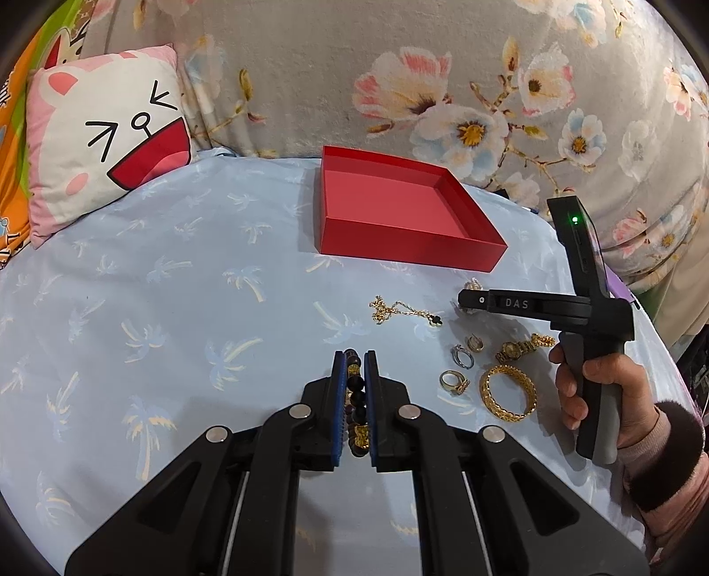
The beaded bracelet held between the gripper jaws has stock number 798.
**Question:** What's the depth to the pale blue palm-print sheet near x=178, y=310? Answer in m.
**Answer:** around 0.195 m

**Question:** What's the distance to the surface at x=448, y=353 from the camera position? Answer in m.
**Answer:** around 0.227 m

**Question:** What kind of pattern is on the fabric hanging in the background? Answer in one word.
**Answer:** Floral

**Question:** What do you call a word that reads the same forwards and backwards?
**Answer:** A palindrome

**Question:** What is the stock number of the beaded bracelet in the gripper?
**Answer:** The beaded bracelet's stock number is 798.

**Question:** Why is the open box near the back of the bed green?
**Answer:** It isn't green; it's red.

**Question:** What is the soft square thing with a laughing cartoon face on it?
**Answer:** A pillow

